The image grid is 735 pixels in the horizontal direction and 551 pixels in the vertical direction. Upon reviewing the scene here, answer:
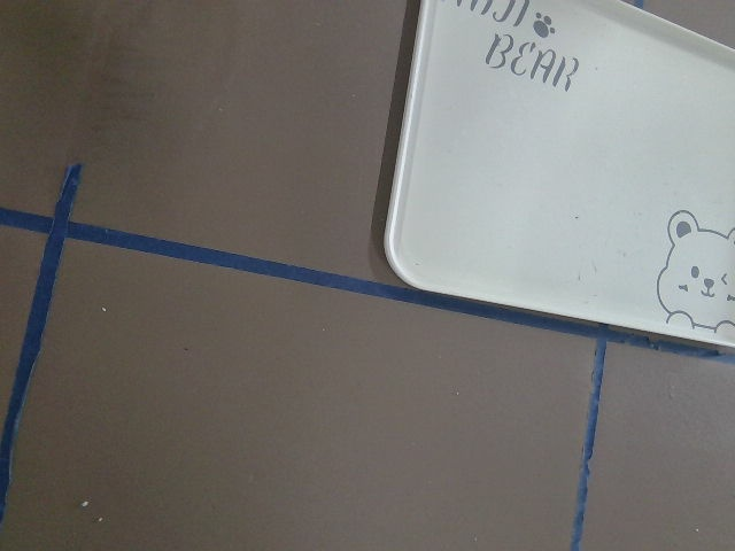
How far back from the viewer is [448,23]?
0.400 meters

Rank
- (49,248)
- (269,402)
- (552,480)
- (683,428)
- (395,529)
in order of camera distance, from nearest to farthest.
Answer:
(49,248), (269,402), (395,529), (552,480), (683,428)

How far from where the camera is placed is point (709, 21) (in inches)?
19.19

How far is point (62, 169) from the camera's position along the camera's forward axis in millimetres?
319

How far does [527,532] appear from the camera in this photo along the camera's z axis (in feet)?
1.340

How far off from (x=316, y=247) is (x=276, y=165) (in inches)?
2.39

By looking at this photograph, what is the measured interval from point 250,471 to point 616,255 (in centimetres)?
33.0

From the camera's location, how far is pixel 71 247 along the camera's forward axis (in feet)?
1.046

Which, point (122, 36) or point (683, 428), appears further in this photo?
point (683, 428)

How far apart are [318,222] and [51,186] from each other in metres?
0.163

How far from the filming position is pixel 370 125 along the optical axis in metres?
0.380

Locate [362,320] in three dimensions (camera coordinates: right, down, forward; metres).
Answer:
(-0.004, 0.029, 0.373)

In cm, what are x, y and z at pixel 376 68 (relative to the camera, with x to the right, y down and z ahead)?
(0.6, -15.1, 38.3)

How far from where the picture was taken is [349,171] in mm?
374

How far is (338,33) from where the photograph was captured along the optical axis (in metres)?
0.375

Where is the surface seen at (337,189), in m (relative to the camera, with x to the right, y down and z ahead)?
(-0.021, -0.062, 0.371)

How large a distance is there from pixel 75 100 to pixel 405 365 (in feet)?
0.894

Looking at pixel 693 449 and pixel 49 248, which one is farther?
pixel 693 449

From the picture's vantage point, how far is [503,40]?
414 mm

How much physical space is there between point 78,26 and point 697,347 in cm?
53.2

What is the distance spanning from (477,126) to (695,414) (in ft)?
1.036

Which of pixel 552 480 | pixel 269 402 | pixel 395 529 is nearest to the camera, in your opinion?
pixel 269 402

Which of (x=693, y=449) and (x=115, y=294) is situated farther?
(x=693, y=449)
